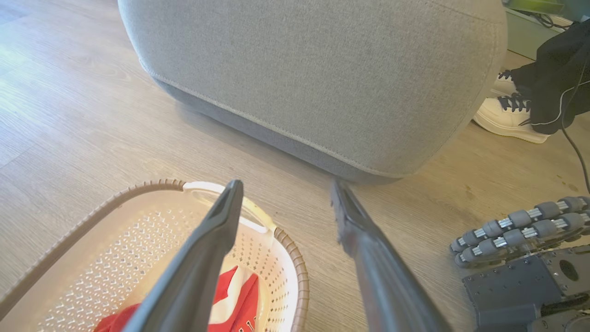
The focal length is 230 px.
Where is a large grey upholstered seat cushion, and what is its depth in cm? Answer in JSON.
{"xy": [313, 78], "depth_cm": 28.5}
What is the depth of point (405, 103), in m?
0.259
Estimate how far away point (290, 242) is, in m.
0.227
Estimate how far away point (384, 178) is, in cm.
37.0
